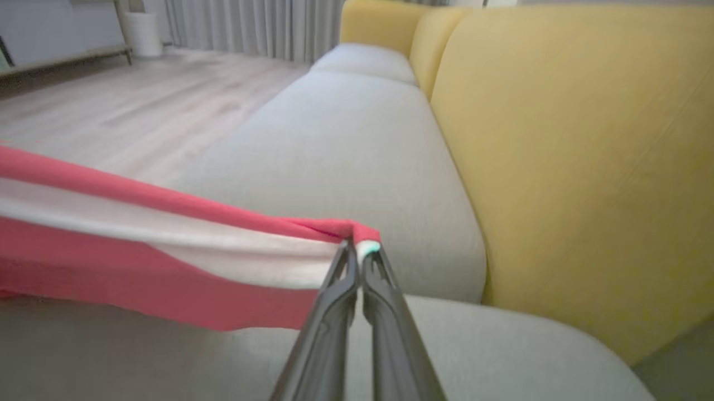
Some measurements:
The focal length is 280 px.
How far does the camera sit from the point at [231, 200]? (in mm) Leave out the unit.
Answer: 420
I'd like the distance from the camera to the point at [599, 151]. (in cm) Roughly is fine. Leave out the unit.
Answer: 30
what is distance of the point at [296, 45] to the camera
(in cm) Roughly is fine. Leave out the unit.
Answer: 293
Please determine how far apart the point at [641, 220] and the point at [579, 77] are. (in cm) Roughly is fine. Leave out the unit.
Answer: 20
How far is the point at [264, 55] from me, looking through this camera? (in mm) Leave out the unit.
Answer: 3005
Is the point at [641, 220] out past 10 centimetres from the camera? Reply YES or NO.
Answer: YES
